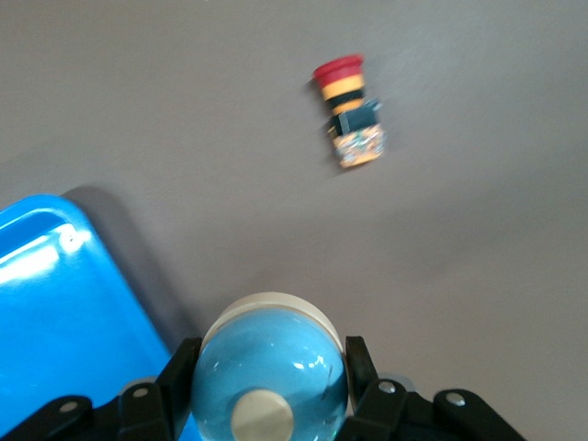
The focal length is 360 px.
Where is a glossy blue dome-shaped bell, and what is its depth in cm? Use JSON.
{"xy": [270, 375], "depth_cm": 11.9}
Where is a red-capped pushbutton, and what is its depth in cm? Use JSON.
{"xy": [349, 110], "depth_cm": 26.2}
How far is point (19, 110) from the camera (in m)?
0.29
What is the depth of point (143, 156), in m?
0.29
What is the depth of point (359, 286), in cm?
30.9
